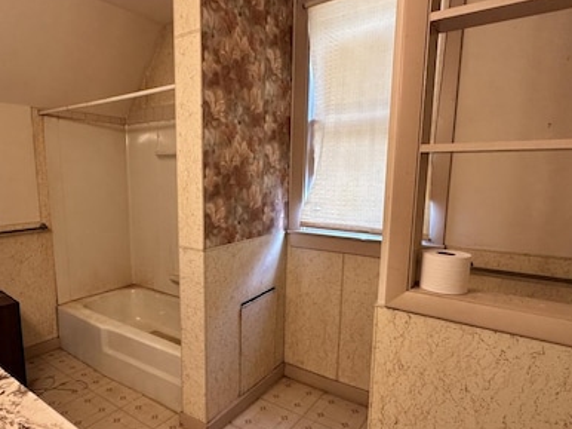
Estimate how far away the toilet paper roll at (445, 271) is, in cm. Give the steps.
Opposite edges: (419, 272), (470, 271)
True size ≈ 14.1 cm
Size in the image = √((470 - 419)² + (272 - 271)²) = 51 px
Focal length ≈ 360 px
Depth = focal length · true size / size in the image = 360 · 14.1 / 51 = 99.5 cm
